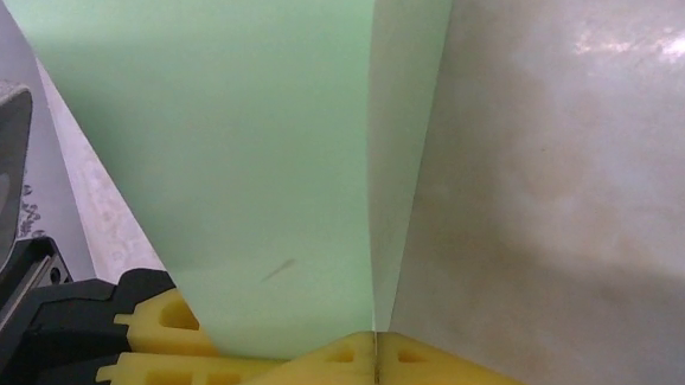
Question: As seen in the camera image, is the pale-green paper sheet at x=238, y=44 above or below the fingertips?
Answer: In the camera image, the pale-green paper sheet at x=238, y=44 is above the fingertips.

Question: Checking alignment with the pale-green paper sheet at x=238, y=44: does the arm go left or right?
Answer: It's left for the pale-green paper sheet.

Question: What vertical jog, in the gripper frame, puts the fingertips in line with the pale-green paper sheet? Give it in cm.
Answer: I'd say 6.1 cm up.

